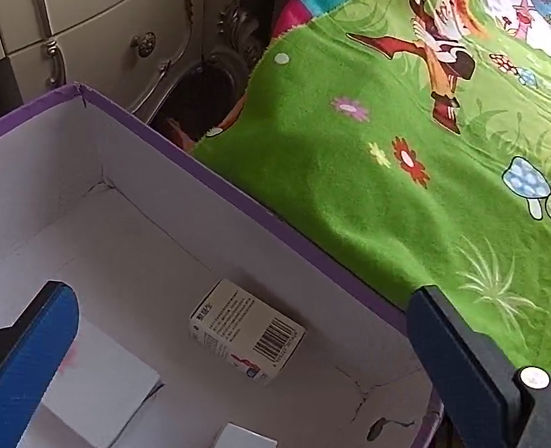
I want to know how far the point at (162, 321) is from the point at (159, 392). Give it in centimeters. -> My estimate is 5.4 cm.
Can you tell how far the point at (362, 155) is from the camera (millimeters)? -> 230 mm.
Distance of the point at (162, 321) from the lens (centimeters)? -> It's roughly 29.7 cm from the lens.
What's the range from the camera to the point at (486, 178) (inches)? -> Maybe 10.7 in.
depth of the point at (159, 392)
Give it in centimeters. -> Maybe 26.7 cm.
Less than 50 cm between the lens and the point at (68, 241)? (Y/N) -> Y
